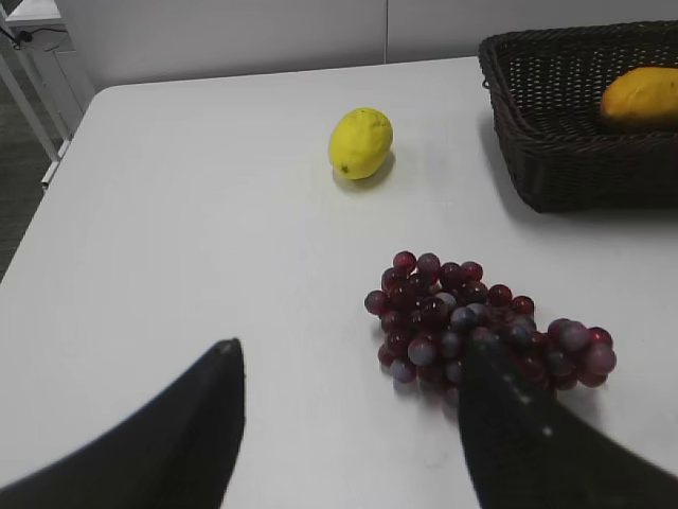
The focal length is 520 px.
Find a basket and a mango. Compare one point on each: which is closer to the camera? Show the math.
Basket: at (578, 160), depth ≈ 39.8 cm
Mango: at (641, 97), depth ≈ 46.2 cm
Compare the depths: 39.8 < 46.2
Closer to the camera: basket
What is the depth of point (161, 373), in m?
0.390
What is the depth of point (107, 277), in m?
0.459
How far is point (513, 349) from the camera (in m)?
0.318
